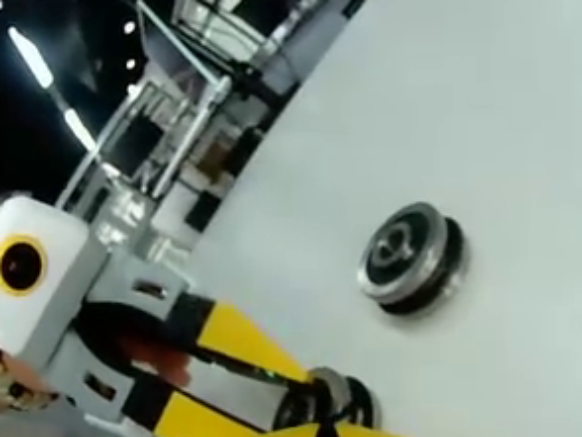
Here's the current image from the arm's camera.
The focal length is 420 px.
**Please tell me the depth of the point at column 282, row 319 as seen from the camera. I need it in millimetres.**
243 millimetres.

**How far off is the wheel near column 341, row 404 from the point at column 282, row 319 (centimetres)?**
11.6 centimetres.

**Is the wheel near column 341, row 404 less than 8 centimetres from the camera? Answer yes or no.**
No.

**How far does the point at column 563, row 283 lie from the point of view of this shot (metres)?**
0.101 metres.

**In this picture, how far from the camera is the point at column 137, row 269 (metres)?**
0.197 metres.

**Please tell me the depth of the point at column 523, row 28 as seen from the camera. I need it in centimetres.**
19.6 centimetres.

